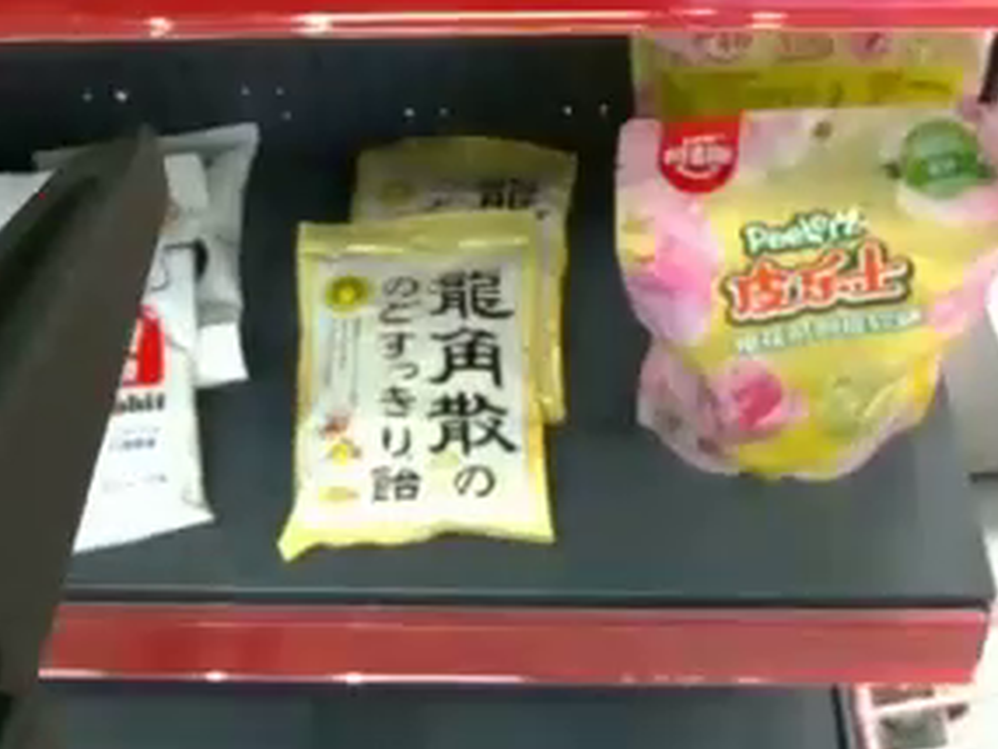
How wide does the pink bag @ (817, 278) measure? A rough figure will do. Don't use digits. Fifteen centimetres
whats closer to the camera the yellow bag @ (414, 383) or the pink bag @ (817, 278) The pink bag
